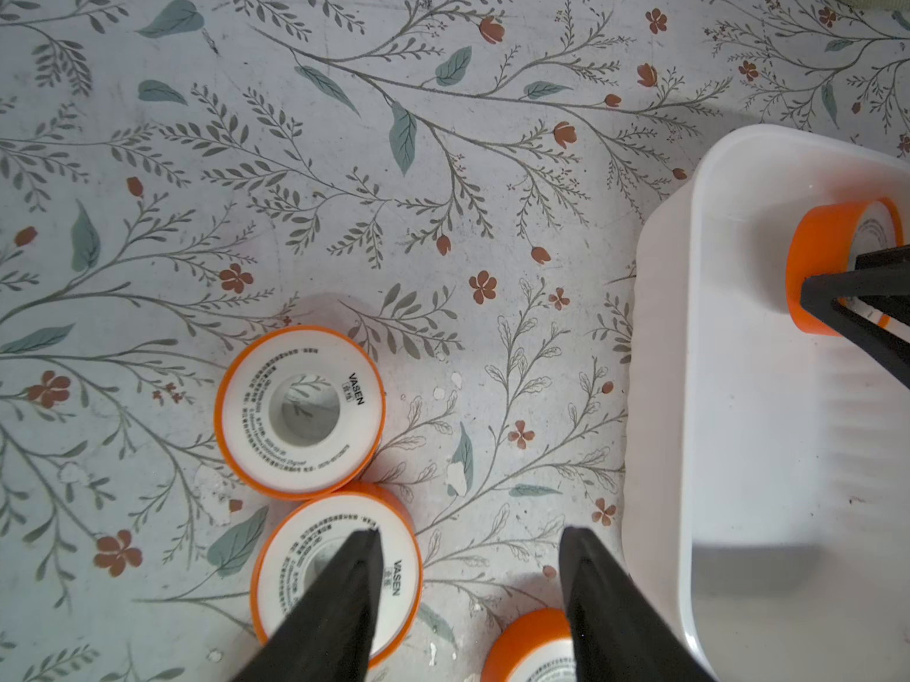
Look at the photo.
Straight-line range from the fingertips to the orange spool near (845, 230): 232 mm.
